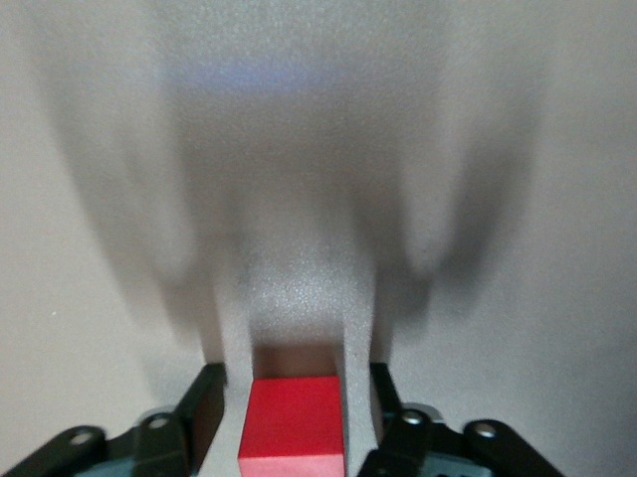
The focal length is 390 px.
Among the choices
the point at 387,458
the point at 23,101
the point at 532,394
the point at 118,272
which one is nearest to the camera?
the point at 387,458

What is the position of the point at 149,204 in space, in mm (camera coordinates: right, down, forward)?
(-55, -12, 124)

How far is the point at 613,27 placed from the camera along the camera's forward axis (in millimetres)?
104

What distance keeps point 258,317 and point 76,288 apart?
6.6 centimetres

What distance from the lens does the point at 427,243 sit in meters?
0.131

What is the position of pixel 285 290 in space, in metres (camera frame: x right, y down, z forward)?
(-0.013, 0.018, 0.138)

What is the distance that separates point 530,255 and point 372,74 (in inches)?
3.24

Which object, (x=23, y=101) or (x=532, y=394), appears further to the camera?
(x=532, y=394)

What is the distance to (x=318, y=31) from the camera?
104 mm

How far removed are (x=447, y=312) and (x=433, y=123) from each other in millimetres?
69

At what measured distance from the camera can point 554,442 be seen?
17.3cm

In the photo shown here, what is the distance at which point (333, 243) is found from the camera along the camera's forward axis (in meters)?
0.131

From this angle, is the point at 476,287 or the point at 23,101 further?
the point at 476,287

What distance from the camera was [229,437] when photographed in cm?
16.9

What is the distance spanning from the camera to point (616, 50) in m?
0.106

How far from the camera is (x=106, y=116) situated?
0.113 m

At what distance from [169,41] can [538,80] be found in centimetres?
10.4

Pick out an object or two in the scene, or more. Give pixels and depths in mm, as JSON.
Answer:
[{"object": "red cube", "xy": [291, 417], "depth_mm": 135}]
